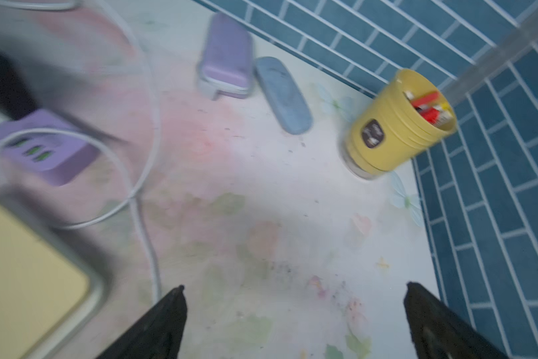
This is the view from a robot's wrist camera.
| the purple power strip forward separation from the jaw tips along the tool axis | 14.1 centimetres |
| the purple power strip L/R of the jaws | Left |
